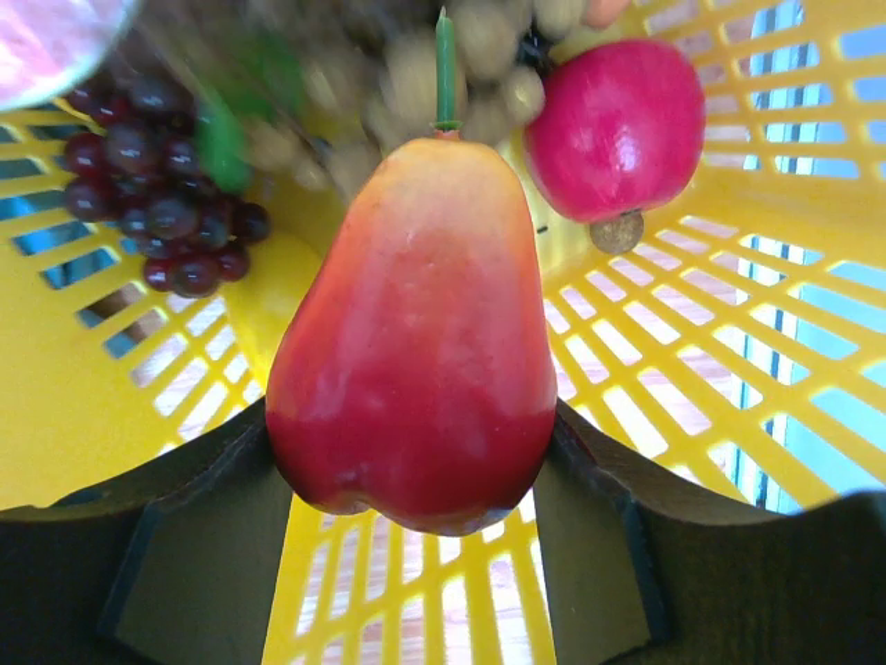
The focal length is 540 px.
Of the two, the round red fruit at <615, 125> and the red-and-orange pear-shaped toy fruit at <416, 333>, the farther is the round red fruit.
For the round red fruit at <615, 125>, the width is 8 cm.
